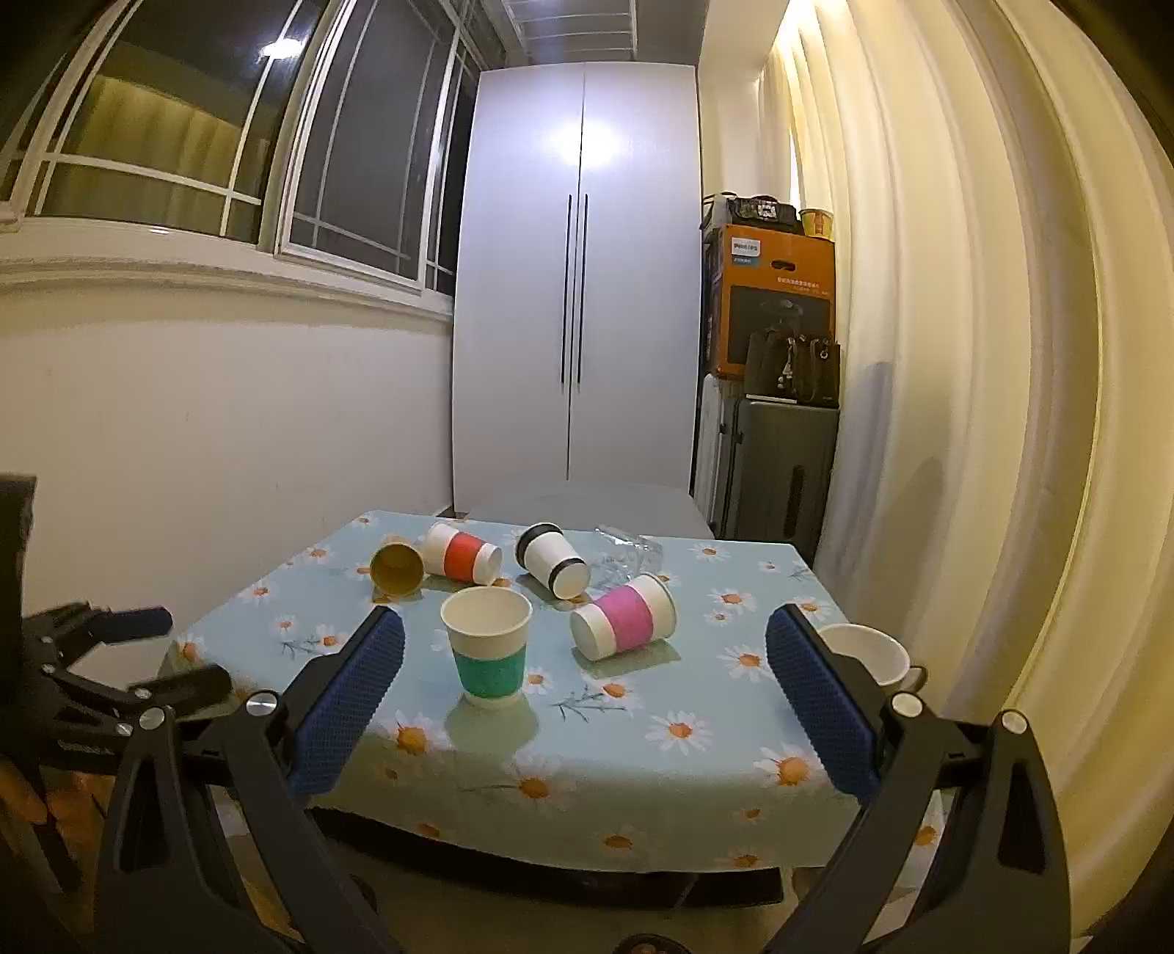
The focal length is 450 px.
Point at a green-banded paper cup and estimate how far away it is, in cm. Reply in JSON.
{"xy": [489, 646], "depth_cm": 32.2}
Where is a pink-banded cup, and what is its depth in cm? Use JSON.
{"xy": [624, 617], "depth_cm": 42.2}
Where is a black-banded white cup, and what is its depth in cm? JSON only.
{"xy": [552, 562], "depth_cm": 54.1}
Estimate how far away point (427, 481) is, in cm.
172.2
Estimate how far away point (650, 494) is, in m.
1.126
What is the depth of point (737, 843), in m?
0.282
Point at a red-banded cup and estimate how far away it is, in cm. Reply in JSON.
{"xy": [463, 555], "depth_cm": 55.2}
